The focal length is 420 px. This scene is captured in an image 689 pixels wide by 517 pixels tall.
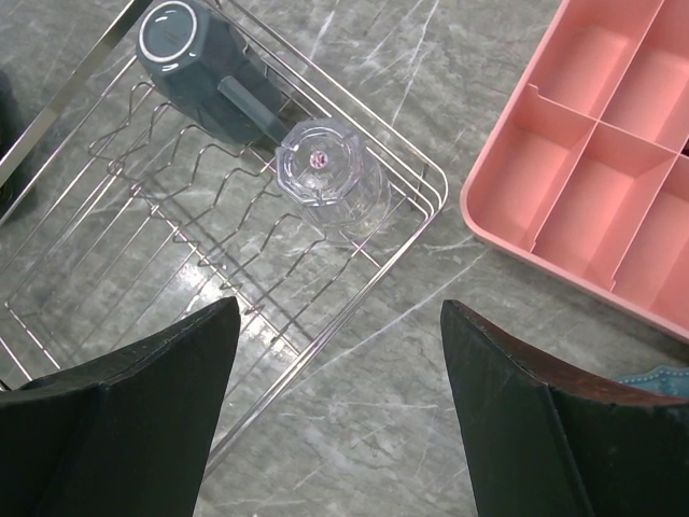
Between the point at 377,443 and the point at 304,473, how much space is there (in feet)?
0.254

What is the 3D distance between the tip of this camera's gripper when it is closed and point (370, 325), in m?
0.256

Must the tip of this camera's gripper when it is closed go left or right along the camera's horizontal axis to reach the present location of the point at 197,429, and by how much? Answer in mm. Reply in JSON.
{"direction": "left", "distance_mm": 36}

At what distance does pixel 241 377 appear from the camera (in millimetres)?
420

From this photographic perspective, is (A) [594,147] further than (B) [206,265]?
No

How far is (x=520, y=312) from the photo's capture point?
37.6 cm

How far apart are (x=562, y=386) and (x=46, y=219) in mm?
565

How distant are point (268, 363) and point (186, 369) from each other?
1.062ft

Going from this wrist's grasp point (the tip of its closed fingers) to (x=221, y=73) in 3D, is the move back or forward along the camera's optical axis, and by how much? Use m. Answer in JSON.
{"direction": "forward", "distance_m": 0.166}

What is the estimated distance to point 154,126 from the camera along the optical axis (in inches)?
18.23

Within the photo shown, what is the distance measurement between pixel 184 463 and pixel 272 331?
31.5 cm

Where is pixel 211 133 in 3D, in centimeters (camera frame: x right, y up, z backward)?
(-12.9, 11.2, -38.4)

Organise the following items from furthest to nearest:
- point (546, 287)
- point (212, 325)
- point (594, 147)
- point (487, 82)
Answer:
point (487, 82), point (546, 287), point (594, 147), point (212, 325)

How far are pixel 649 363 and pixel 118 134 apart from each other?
57.2 centimetres

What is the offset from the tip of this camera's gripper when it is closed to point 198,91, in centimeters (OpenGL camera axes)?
(-11.1, 14.3, -17.0)

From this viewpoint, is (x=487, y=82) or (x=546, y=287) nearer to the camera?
(x=546, y=287)

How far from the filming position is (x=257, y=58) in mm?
361

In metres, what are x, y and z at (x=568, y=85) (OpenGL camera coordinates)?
(0.196, 0.154, -0.380)

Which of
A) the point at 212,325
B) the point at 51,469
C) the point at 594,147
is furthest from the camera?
the point at 594,147

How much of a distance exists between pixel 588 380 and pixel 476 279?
31.4 cm

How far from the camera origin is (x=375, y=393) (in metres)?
0.394

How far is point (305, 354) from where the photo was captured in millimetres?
405

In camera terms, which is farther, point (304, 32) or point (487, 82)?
point (304, 32)

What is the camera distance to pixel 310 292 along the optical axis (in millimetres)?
414

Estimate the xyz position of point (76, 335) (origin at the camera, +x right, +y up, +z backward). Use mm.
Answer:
(-303, -87, -461)

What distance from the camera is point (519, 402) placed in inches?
3.10

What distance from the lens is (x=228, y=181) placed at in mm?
440
